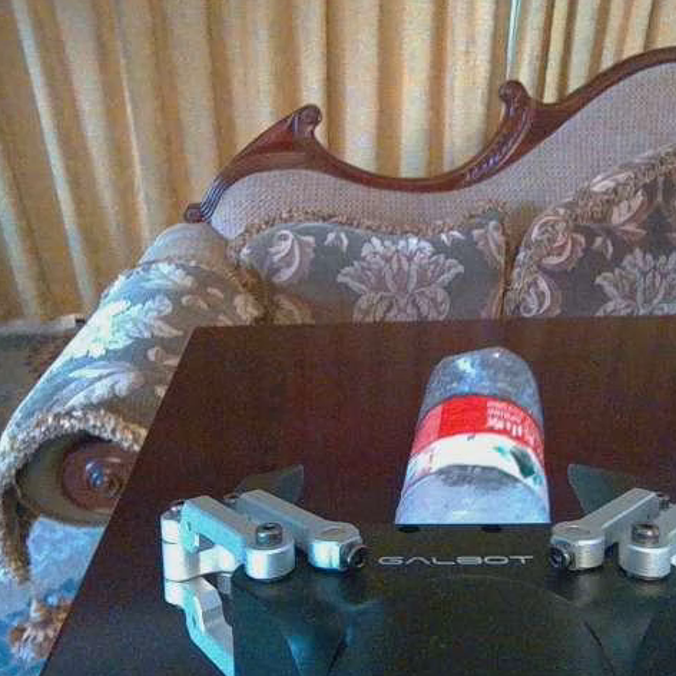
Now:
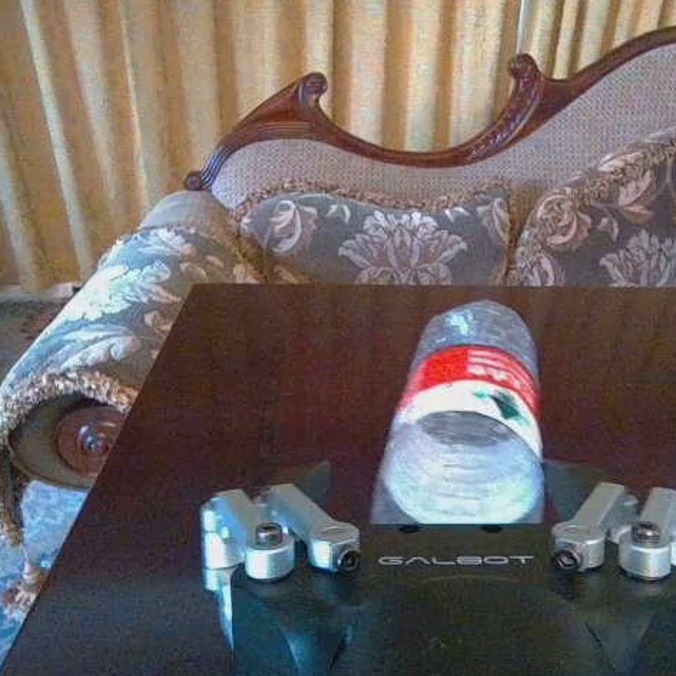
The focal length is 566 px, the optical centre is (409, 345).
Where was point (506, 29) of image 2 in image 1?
[495, 55]
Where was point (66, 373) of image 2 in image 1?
[72, 411]
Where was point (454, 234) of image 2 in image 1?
[451, 257]
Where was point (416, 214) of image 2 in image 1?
[412, 239]
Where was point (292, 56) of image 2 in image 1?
[288, 89]
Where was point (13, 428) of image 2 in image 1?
[20, 468]
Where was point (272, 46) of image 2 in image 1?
[268, 79]
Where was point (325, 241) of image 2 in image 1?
[324, 269]
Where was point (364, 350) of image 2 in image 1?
[362, 390]
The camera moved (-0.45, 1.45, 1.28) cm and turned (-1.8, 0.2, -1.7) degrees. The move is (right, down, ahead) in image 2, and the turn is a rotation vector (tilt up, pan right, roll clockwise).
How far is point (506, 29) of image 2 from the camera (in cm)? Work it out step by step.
Same point in image 1: (495, 55)
Lens distortion: small
With the camera's turn undone = (495, 55) rotated by (1.8, -0.2, 1.7) degrees = (503, 35)
Shift in y = 35 − 29 = 6 px, too small to triangulate
Estimated depth ≈ 190.1 cm
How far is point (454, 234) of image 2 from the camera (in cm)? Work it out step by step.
Same point in image 1: (451, 257)
Lens distortion: small
With the camera's turn undone = (451, 257) rotated by (1.8, -0.2, 1.7) degrees = (452, 240)
Shift in y = 240 − 234 = 6 px, too small to triangulate
Estimated depth ≈ 140.9 cm
